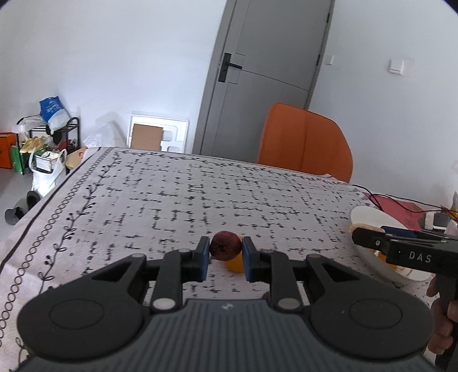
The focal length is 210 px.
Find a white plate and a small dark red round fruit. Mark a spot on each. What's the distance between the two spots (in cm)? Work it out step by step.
White plate: at (371, 216), depth ≈ 35.3 cm
Small dark red round fruit: at (226, 244), depth ≈ 13.5 cm
Difference in the image plane ≈ 28.8 cm
Depth difference = 35.3 - 13.5 = 21.8 cm
Straight-line distance = √(difference in the image plane² + depth difference²) = √(28.8² + 21.8²) = 36.1 cm
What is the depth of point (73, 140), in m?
1.365
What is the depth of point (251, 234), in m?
0.272
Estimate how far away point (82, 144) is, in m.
1.446
